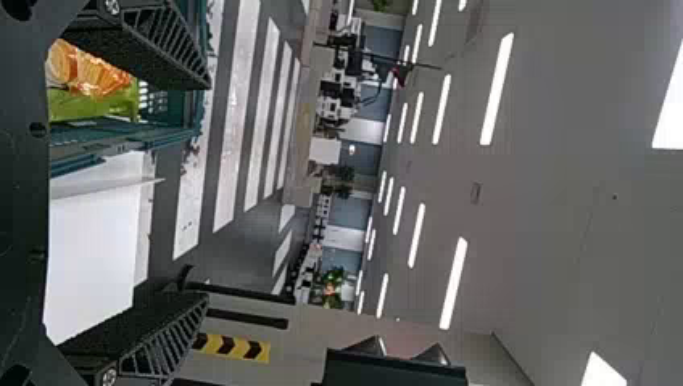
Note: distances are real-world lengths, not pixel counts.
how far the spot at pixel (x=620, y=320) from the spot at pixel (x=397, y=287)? Around 5.86 m, point to point.
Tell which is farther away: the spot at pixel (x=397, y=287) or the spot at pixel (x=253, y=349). I think the spot at pixel (x=397, y=287).
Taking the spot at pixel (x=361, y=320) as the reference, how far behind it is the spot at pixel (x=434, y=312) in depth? Roughly 1.86 m.
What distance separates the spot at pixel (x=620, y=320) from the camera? The depth is 1.85 m.
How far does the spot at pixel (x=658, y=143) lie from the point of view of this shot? Around 1.80 m.
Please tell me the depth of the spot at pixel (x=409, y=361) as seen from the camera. Roughly 1.76 m from the viewpoint.
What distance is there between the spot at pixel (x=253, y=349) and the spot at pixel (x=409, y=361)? That's roughly 1.16 m.
